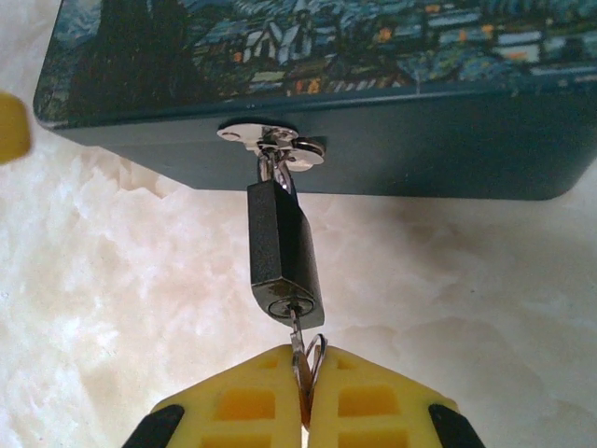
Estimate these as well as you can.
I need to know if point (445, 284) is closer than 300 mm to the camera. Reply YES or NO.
YES
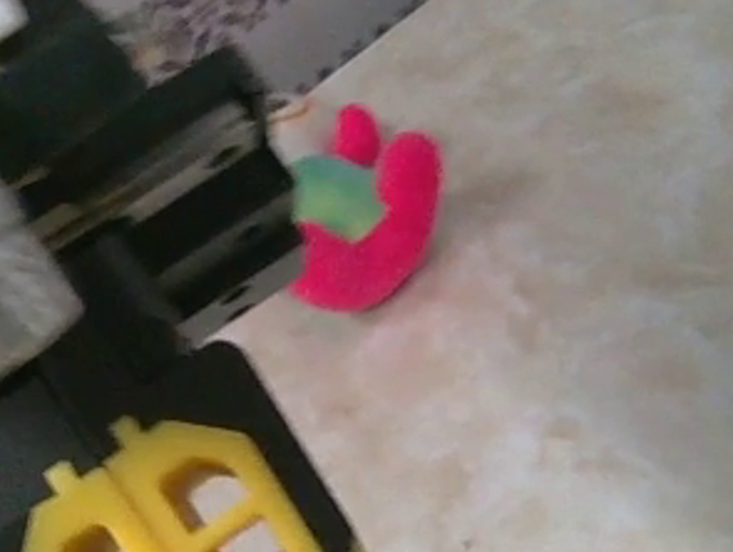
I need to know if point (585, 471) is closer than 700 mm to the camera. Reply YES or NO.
YES
